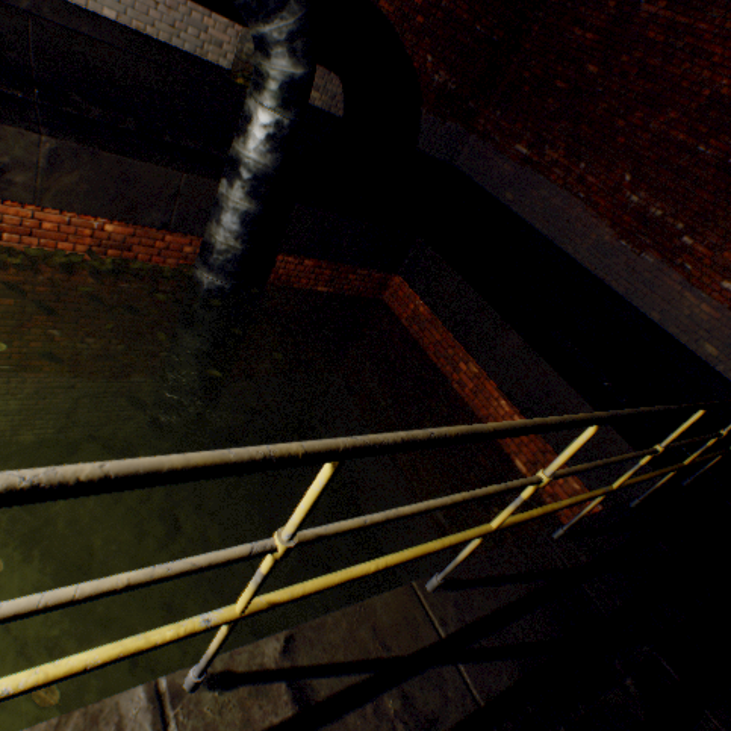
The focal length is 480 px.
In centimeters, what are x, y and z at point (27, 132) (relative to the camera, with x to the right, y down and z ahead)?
(-296, -204, 426)

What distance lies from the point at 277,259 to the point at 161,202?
1.70 meters

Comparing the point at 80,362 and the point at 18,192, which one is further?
the point at 80,362

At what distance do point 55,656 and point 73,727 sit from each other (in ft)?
18.1

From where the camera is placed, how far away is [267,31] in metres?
4.32

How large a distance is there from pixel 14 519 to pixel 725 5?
11508 mm

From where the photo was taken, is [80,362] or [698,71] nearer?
[80,362]

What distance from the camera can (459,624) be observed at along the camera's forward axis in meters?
2.42

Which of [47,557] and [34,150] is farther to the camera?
[47,557]

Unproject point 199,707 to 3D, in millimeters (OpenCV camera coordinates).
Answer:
(-581, 1194, 1670)

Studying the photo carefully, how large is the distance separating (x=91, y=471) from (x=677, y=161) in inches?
327

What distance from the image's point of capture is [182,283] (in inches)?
240

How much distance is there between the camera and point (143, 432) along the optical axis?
24.9ft

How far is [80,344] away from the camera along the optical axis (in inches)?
237

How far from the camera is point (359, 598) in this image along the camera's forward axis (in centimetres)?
758

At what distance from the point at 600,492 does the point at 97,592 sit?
9.07 feet

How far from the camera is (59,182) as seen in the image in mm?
4635

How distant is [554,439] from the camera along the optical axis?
5.68 meters

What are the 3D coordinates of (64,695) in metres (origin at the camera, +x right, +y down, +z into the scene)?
(-3.39, 3.72, 5.39)

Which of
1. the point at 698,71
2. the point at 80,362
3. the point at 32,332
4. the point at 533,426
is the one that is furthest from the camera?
the point at 698,71

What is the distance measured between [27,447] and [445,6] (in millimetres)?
8921

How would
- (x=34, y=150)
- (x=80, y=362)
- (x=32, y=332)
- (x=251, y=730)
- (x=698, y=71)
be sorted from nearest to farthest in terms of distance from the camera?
(x=251, y=730)
(x=34, y=150)
(x=32, y=332)
(x=80, y=362)
(x=698, y=71)

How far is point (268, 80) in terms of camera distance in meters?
4.63
